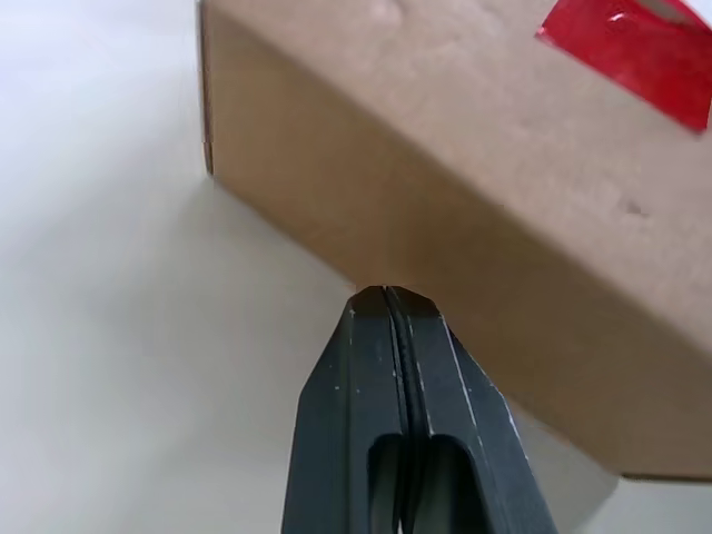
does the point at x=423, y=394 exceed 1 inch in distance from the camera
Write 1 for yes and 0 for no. 1
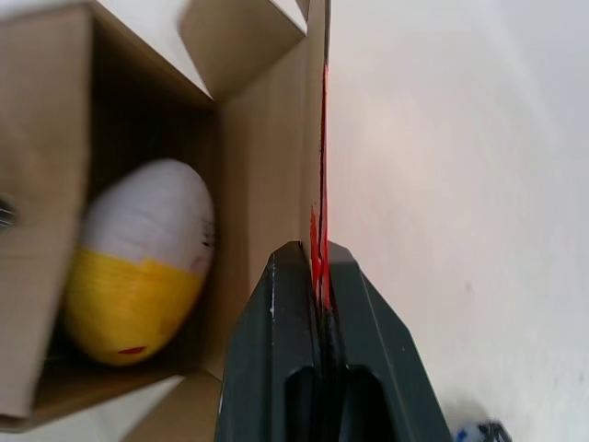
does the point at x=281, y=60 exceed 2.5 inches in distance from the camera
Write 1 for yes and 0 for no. 1
